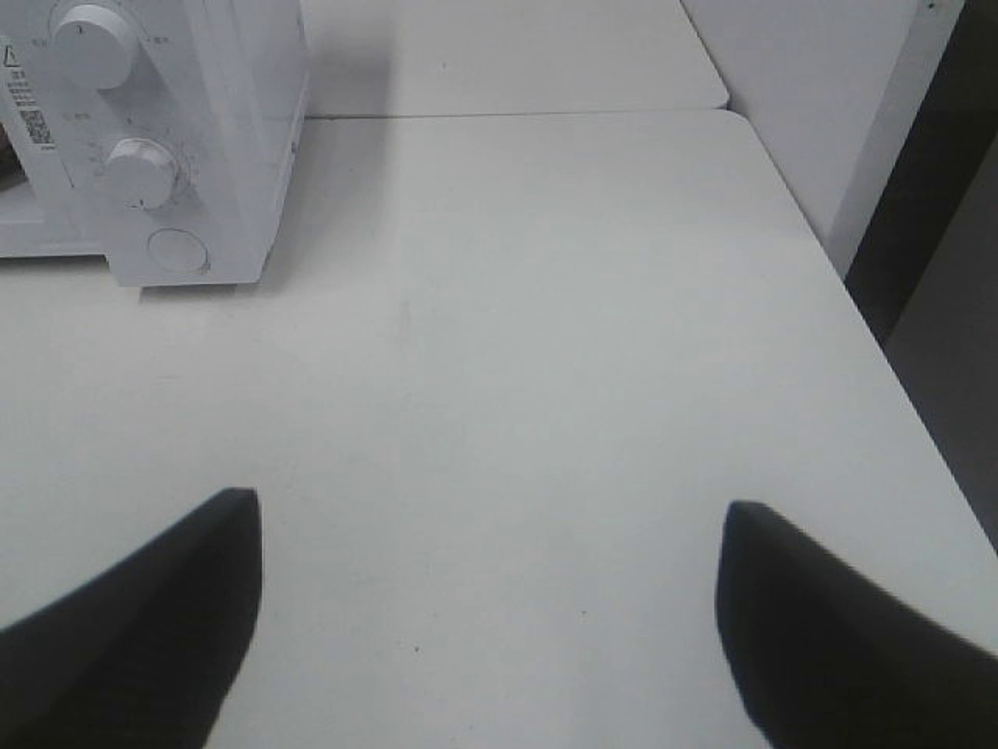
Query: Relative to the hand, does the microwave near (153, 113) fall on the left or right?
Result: left
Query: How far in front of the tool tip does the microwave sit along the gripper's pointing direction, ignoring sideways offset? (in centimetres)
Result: 35.2 centimetres
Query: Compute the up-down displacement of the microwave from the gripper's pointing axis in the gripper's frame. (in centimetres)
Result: up: 3.7 centimetres
